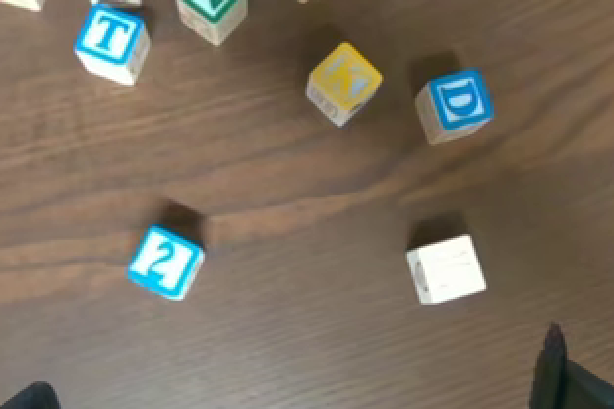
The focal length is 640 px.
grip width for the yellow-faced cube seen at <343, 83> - 37 millimetres.
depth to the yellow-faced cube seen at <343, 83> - 351 millimetres.
